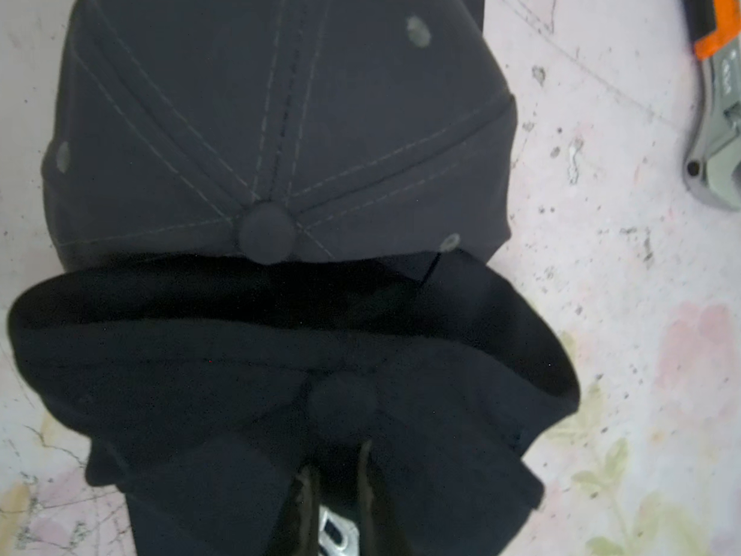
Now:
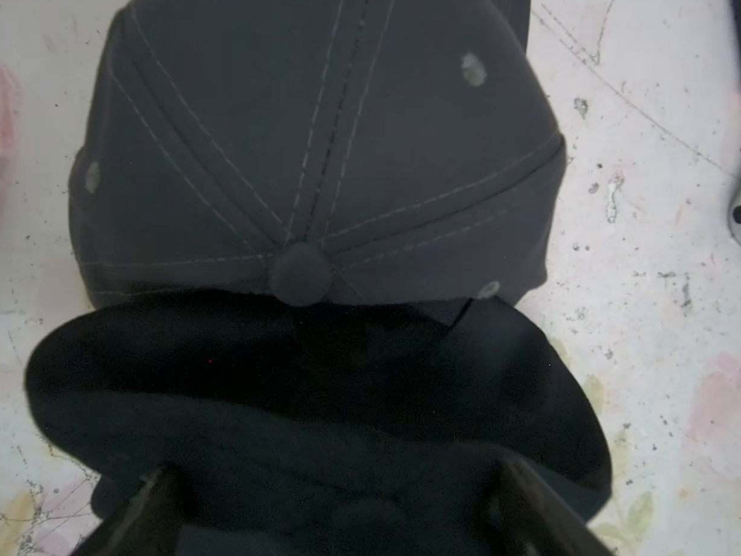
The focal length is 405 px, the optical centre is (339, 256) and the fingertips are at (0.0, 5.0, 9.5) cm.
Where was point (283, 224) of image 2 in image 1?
[248, 186]
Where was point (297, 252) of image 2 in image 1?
[262, 212]
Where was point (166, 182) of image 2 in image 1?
[131, 152]
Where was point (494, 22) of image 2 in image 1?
out of view
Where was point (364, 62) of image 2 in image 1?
[313, 28]
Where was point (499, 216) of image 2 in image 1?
[452, 169]
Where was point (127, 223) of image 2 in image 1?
[97, 196]
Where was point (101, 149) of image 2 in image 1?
[70, 128]
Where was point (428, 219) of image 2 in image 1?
[385, 175]
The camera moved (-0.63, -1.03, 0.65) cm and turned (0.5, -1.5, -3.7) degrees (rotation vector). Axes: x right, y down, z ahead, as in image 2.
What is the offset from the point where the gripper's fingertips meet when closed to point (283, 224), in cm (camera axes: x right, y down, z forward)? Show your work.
Match in image 1: (248, 186)
Lens distortion: small
With the camera's turn undone = (248, 186) rotated by (-0.5, 1.5, 3.7) degrees = (264, 185)
Disparity in y = 185 - 224 = -39 px
Pixels from centre = 185 - 256 = -71 px
Depth = (focal length · move down - pixels from centre · move ahead) / disparity = (405 · (-1.03) - (-71) · 0.65) / (-39) = (-417.15 - (-46.15)) / (-39) = -371 / (-39) = 9.5 cm
Right of the camera = (x - centre x) · depth / focal length = (283 - 339) · 9.5 / 405 = -1.3 cm
Down from the camera = (y - centre y) · depth / focal length = (224 - 256) · 9.5 / 405 = -0.8 cm
From the fingertips = (right, down, depth) - fingertips = (-1.3, -0.8, 9.5) - (0.0, 5.0, 9.5) = (-1.3, -5.8, 0.0) cm
Between the fingers? no
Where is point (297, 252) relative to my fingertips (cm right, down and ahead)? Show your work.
Match in image 1: (262, 212)
Lens distortion: small
With the camera's turn undone = (262, 212) rotated by (-0.5, 1.5, 3.7) degrees = (276, 211)
Disparity in y = 211 - 252 = -41 px
Pixels from centre = 211 - 256 = -45 px
Depth = (focal length · move down - pixels from centre · move ahead) / disparity = (405 · (-1.03) - (-45) · 0.65) / (-41) = (-417.15 - (-29.25)) / (-41) = -387.9 / (-41) = 9.5 cm
Right of the camera = (x - centre x) · depth / focal length = (297 - 339) · 9.5 / 405 = -1.0 cm
Down from the camera = (y - centre y) · depth / focal length = (252 - 256) · 9.5 / 405 = -0.1 cm
From the fingertips = (right, down, depth) - fingertips = (-1.0, -0.1, 9.5) - (0.0, 5.0, 9.5) = (-1.0, -5.1, 0.0) cm
Between the fingers? no
